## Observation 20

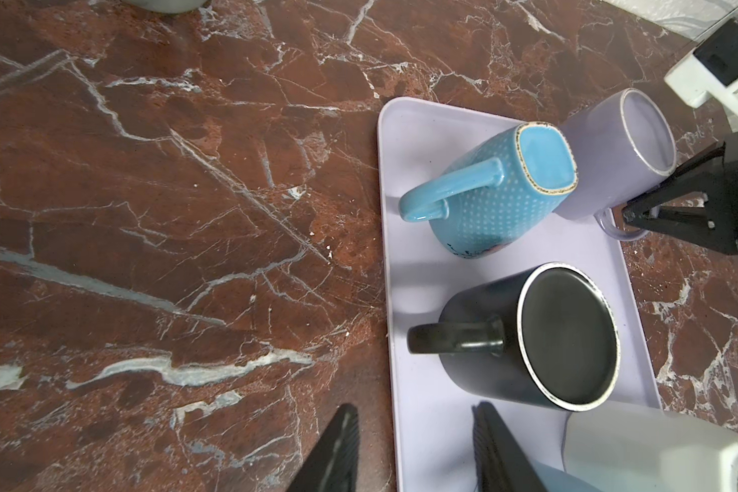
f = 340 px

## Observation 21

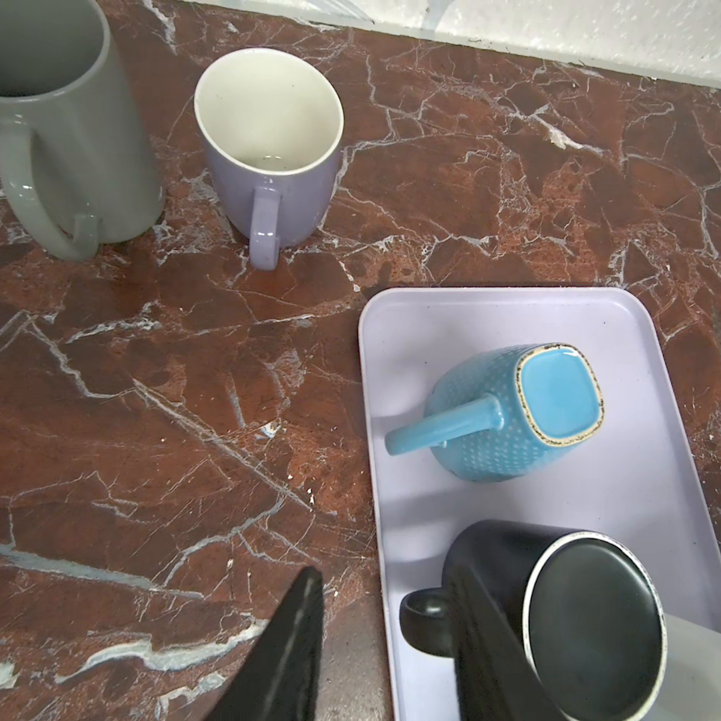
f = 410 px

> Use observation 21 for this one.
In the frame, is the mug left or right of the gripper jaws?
left
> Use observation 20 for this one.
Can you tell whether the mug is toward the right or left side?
right
